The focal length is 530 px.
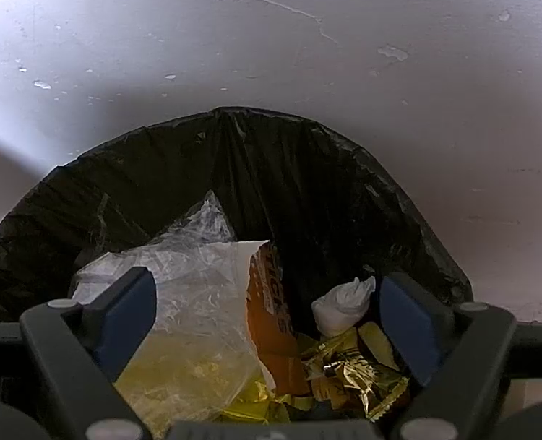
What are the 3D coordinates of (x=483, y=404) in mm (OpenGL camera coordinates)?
(28, -26, -66)

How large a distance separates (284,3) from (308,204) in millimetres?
146

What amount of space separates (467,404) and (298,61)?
0.829ft

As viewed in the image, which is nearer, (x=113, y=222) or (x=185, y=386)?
(x=185, y=386)

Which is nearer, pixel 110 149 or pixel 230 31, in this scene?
pixel 230 31

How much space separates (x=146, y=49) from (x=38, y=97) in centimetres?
12.7

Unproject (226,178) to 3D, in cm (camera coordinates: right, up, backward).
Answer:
(-3.0, 2.9, -36.9)

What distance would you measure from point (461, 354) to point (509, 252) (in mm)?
385

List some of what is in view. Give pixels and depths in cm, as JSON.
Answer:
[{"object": "black bag", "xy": [316, 166], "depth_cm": 34.1}, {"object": "white wad", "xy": [345, 303], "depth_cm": 36.3}, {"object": "orange packet", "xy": [273, 311], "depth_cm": 33.5}]

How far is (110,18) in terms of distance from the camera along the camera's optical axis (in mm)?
290

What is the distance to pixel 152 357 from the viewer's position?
287 millimetres

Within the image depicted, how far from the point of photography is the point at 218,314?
0.976 ft

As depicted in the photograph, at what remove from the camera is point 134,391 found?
283 mm

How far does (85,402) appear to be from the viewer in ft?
0.216

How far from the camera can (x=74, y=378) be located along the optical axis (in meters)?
0.070

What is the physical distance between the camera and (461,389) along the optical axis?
2.70 inches

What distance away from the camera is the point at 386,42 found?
0.264 meters

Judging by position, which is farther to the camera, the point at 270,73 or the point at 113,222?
the point at 113,222
